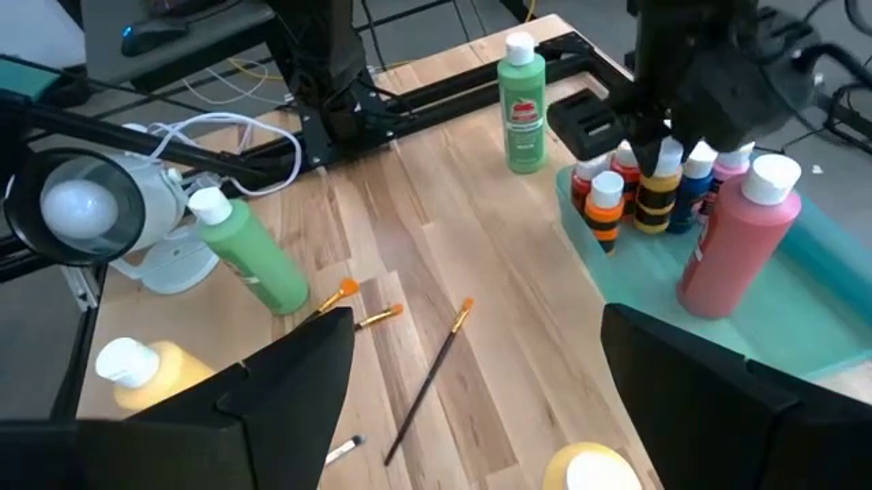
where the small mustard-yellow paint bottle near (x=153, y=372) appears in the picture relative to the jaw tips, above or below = below
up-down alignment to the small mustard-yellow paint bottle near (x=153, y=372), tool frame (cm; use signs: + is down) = +13.0
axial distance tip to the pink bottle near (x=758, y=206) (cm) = 18.9
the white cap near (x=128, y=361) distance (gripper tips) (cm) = 28.7
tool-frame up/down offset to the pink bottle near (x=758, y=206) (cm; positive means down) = +2.3
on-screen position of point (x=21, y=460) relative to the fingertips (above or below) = below
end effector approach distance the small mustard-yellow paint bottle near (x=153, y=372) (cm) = 15.2
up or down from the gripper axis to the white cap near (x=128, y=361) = down
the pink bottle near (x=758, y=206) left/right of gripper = right
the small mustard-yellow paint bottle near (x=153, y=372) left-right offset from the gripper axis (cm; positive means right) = -21.0
